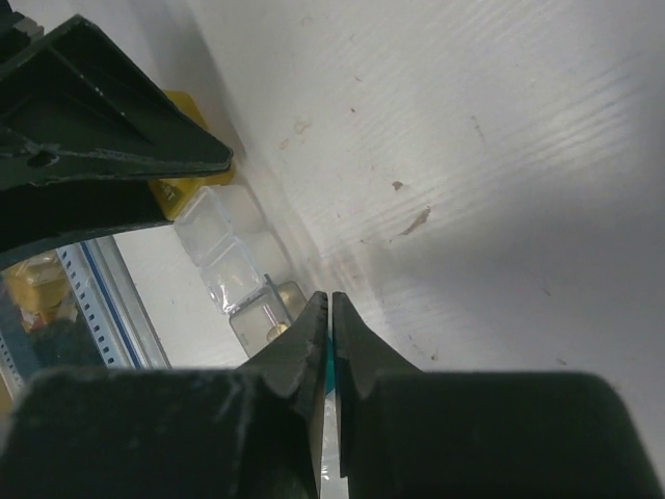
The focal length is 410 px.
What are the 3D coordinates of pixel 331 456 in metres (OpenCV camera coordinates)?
(-0.001, 0.111, 0.218)

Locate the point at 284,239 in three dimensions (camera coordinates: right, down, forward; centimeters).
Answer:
(-2.5, -0.6, 20.1)

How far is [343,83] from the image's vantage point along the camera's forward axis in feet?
0.53

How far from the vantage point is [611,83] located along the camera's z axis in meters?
0.11

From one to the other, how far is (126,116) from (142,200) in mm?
58

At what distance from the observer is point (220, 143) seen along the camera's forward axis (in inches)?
7.60

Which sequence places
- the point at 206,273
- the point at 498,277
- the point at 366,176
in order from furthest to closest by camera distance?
the point at 206,273
the point at 366,176
the point at 498,277

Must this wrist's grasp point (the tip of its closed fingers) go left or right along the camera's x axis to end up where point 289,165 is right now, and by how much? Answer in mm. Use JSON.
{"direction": "left", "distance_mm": 19}

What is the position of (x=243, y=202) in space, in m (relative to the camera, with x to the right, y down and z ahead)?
(-0.045, -0.025, 0.203)

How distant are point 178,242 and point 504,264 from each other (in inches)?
7.75

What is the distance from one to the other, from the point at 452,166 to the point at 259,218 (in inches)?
3.99

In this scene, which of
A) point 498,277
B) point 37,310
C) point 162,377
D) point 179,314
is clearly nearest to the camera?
point 162,377

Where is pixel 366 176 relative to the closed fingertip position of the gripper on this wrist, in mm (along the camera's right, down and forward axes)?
(15, -49, 16)

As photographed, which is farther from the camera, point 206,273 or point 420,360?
point 206,273

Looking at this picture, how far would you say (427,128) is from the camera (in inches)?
5.75

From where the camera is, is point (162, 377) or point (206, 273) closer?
point (162, 377)

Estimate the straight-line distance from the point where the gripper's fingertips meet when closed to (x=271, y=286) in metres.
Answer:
0.05

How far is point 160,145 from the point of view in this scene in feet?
0.56

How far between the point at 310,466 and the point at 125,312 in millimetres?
315

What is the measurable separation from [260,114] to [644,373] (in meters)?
0.18

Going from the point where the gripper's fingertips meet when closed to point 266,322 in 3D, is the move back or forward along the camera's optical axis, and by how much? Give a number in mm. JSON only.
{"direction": "forward", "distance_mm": 42}

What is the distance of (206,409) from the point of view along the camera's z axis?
0.03m

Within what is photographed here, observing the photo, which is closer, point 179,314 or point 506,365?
point 506,365

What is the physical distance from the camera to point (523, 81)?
125 millimetres

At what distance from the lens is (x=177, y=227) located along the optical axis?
211mm

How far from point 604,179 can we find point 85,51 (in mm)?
195

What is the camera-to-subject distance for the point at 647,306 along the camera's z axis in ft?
0.40
